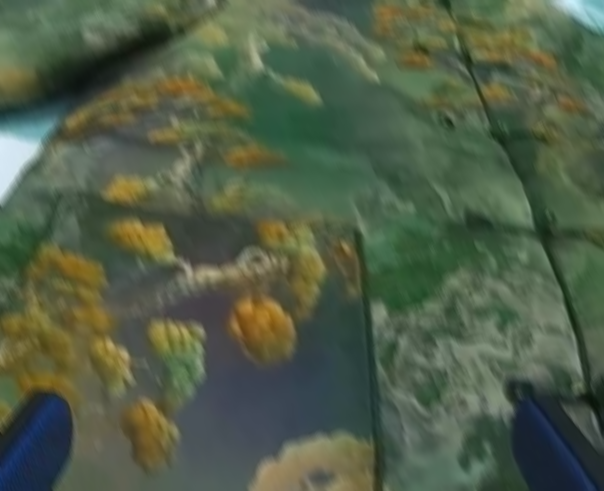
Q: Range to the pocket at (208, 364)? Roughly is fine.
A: 18 cm
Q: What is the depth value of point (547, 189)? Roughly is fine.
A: 29 cm
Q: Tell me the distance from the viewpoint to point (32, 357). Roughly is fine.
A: 17 cm
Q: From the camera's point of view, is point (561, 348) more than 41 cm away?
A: Nope
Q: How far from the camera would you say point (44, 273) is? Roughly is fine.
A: 20 cm
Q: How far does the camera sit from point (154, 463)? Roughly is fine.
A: 15 cm
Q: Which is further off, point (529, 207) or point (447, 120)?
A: Point (447, 120)
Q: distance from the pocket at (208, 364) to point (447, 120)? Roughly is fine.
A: 23 cm
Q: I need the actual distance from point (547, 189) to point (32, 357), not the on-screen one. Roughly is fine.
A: 28 cm
